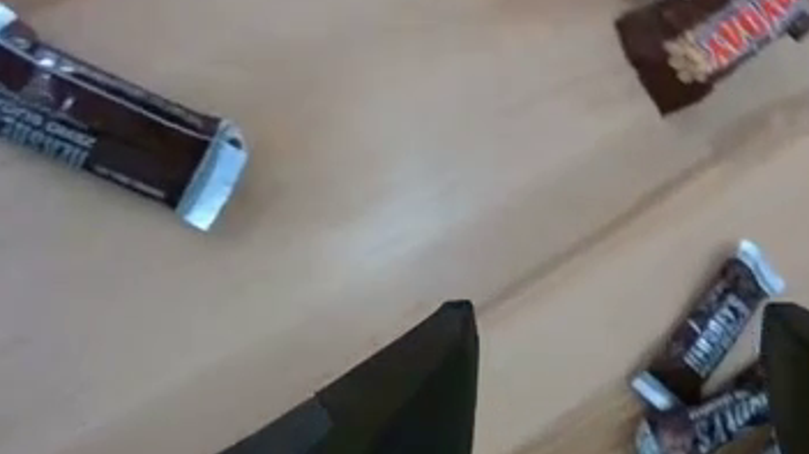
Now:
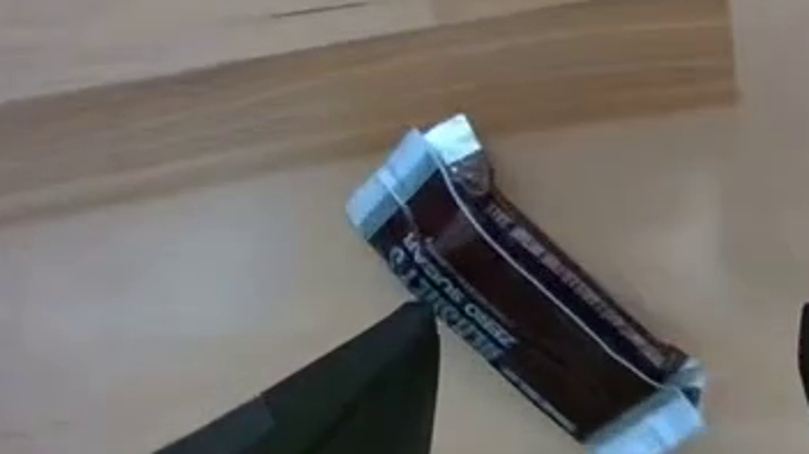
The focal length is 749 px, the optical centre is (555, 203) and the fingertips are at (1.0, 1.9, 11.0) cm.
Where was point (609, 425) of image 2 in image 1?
[189, 184]
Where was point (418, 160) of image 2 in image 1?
out of view
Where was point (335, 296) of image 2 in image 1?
out of view
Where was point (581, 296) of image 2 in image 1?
[129, 93]
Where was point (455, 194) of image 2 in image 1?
[12, 49]
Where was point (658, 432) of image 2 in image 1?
[222, 178]
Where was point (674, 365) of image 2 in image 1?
[213, 125]
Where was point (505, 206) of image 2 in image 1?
[50, 49]
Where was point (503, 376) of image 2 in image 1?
[95, 174]
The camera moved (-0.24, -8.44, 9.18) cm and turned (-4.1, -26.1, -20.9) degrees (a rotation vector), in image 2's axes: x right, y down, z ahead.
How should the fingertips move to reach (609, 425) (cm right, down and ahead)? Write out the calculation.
Same point in image 1: (189, 184)
Lens distortion: small
Without the rotation = (189, 184) rotated by (4.1, 26.1, 20.9) degrees = (584, 76)
Parallax in y = 76 − 425 = -349 px
Pixels from centre = 76 − 203 = -127 px
Depth = (focal length × move down − pixels from centre × move ahead) / parallax = (749 × (-8.44) − (-127) × 9.18) / (-349) = (-6321.56 − (-1165.86)) / (-349) = -5155.7 / (-349) = 14.8 cm
Right of the camera = (x − centre x) × depth / focal length = (609 − 555) × 14.8 / 749 = 1.1 cm
Down from the camera = (y − centre y) × depth / focal length = (425 − 203) × 14.8 / 749 = 4.4 cm
From the fingertips = (right, down, depth) − fingertips = (1.1, 4.4, 14.8) − (1.0, 1.9, 11.0) = (0.1, 2.5, 3.8) cm
Would the fingertips close on that exact spot? no
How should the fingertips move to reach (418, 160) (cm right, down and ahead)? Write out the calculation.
Same point in image 1: out of view, so can't triangulate
Estimated depth ≈ 13.4 cm
Right of the camera = (x − centre x) × depth / focal length = (418 − 555) × 13.4 / 749 = -2.5 cm
Down from the camera = (y − centre y) × depth / focal length = (160 − 203) × 13.4 / 749 = -0.8 cm
From the fingertips = (right, down, depth) − fingertips = (-2.5, -0.8, 13.4) − (1.0, 1.9, 11.0) = (-3.5, -2.7, 2.4) cm
Would the fingertips close on that exact spot? no
